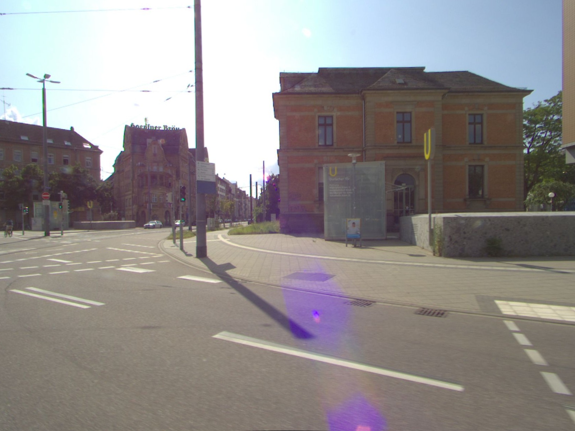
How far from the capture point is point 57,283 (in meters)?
8.55

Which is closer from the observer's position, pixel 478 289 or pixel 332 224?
pixel 478 289

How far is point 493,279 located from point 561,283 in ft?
4.23

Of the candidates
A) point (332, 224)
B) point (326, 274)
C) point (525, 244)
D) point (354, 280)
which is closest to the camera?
point (354, 280)

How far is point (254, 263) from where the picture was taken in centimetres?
1205

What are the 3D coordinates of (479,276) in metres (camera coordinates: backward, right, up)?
(-8.82, 4.80, -1.48)

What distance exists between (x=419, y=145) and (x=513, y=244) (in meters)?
17.8

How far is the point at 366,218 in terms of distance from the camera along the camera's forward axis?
1977 cm

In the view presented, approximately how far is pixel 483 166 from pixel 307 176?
47.6 ft

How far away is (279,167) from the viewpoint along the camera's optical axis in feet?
94.3

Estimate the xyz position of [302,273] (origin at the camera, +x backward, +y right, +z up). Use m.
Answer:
(-10.07, 0.42, -1.60)

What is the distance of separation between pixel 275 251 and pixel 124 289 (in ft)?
26.6

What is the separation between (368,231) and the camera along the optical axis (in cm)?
1980

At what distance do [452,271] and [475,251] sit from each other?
115 inches

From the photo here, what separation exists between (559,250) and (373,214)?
10630 millimetres

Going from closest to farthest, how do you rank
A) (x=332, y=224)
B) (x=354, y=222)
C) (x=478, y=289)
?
(x=478, y=289), (x=354, y=222), (x=332, y=224)

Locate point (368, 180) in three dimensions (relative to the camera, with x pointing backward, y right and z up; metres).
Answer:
(-19.79, 4.54, 1.87)

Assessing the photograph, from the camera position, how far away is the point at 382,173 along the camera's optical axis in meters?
19.7

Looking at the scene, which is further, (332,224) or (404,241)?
(332,224)

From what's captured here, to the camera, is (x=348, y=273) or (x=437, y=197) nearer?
(x=348, y=273)

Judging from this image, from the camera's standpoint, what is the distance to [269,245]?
18.0 meters

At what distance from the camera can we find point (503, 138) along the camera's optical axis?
1143 inches

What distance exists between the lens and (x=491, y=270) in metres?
9.46
